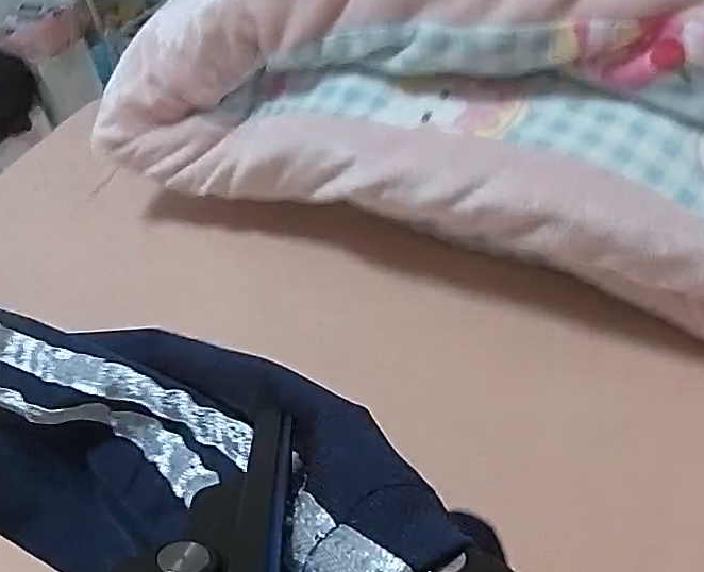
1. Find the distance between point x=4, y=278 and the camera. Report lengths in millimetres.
859 mm
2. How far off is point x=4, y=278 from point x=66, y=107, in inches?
57.2 in
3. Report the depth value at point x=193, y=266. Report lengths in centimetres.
79.2 cm
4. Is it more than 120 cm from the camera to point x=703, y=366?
no
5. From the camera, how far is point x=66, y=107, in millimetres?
2082 mm
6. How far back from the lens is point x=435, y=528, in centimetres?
8.7 cm
